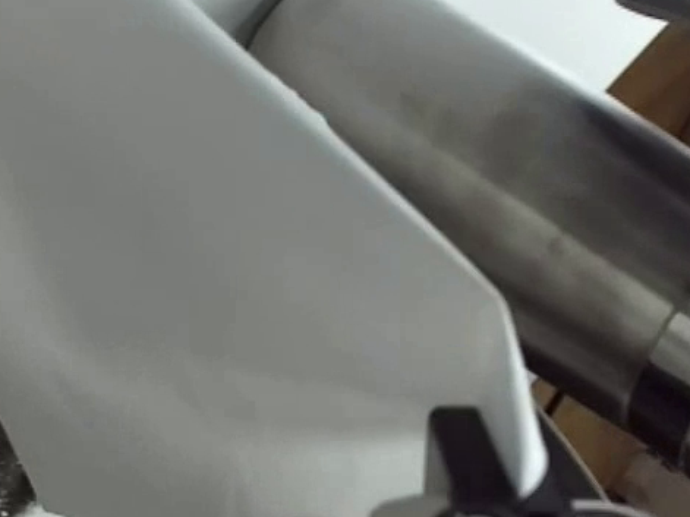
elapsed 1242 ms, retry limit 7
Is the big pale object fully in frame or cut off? It's cut off by the frame.
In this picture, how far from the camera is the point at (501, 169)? 34.4 centimetres
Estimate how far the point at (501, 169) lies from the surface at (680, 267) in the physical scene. 6.4 centimetres
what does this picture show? A close-up of a large pale grey-white smooth object in front of a shiny metallic-looking rounded one, with patches of brown behind.
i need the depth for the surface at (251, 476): 19.2 centimetres
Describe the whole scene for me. A smooth pale grey-white surface with a curved edge fills most of the left and centre, very close to the camera. Behind it on the right is a shiny, silver-grey rounded object with a dark part at its lower end. There are bits of brown surface and a bright white area at the right side, and a dark piece at the bottom.
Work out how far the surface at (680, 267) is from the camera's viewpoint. 31.0 centimetres
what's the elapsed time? 1242 ms
